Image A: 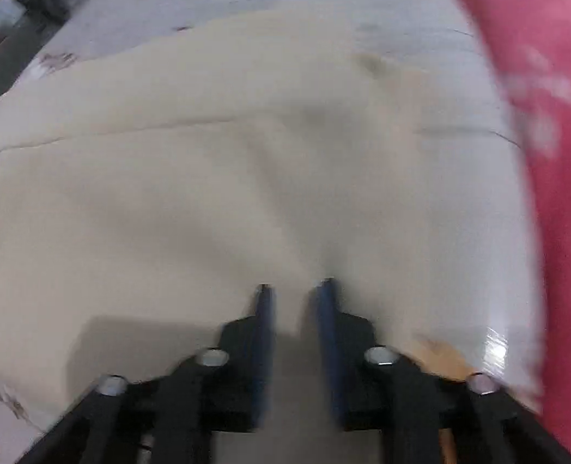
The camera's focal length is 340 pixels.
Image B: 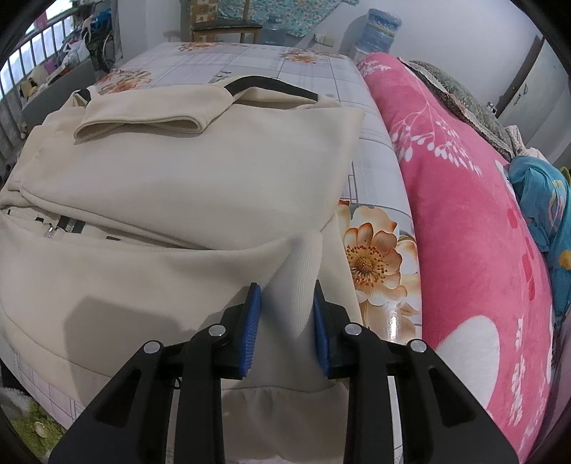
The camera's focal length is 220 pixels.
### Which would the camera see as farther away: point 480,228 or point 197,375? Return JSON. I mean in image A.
{"answer": "point 480,228"}

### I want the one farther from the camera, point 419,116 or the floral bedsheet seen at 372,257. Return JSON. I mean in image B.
{"answer": "point 419,116"}

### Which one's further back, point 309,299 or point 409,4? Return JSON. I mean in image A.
{"answer": "point 409,4"}

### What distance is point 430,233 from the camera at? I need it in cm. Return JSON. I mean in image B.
{"answer_cm": 17.4}

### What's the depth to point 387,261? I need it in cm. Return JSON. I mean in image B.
{"answer_cm": 14.7}

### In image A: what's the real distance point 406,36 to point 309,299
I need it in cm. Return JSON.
{"answer_cm": 19.1}

